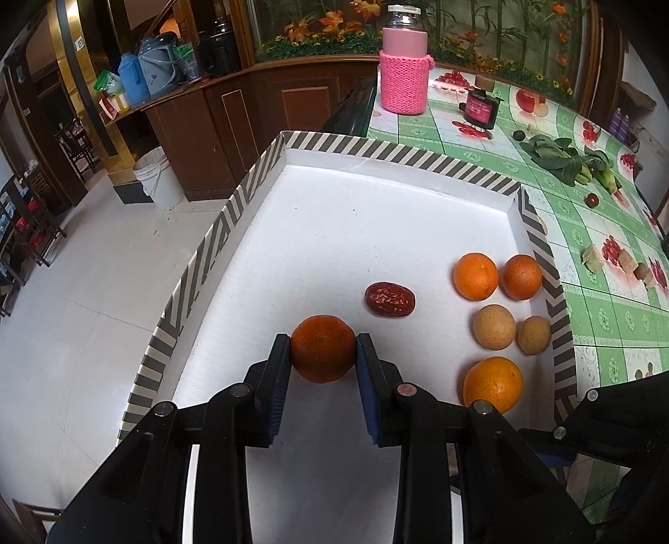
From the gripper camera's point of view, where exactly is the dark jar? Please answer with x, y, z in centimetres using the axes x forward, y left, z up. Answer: [28.7, -25.4, 26.3]
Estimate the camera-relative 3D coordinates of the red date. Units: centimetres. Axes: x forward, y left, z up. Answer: [13.6, -3.5, -1.3]
